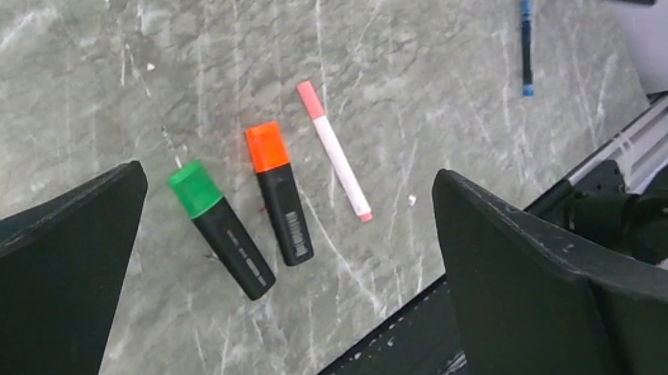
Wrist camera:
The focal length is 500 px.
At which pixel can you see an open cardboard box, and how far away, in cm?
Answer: Not in frame.
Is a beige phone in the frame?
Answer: No.
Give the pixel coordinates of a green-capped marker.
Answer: column 222, row 231
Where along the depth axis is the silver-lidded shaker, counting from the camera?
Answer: Not found.
